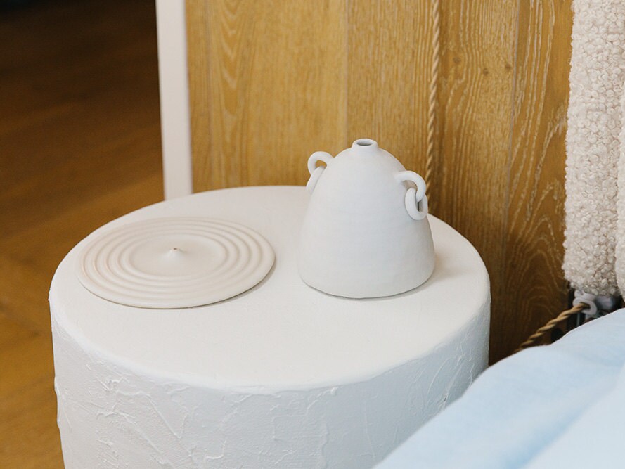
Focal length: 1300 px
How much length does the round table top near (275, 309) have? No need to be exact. Somewhere around 0.4 meters.
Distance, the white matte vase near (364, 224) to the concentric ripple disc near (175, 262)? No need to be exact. Around 0.2 meters.
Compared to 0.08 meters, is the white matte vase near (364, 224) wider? yep
